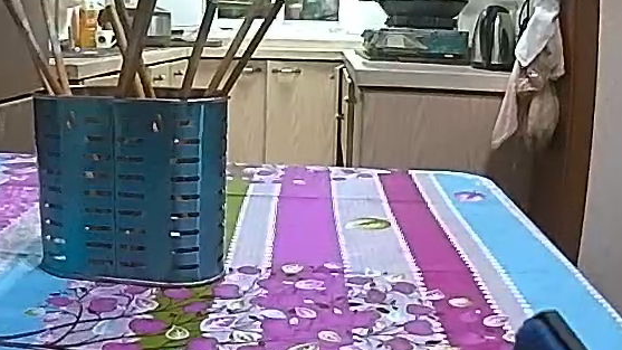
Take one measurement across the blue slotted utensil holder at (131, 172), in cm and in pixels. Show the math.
True size ≈ 14.0 cm
Opposite edges: (39, 186), (225, 191)
Size in the image = √((225 - 39)² + (191 - 186)²) = 186 px
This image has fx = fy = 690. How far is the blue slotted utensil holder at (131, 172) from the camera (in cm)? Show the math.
Depth = focal length · true size / size in the image = 690 · 14.0 / 186 = 51.9 cm
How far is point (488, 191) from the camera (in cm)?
77.5
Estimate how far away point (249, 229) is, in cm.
63.8
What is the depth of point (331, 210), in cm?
70.7
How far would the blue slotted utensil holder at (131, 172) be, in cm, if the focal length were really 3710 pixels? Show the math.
Depth = focal length · true size / size in the image = 3710 · 14.0 / 186 = 279.2 cm
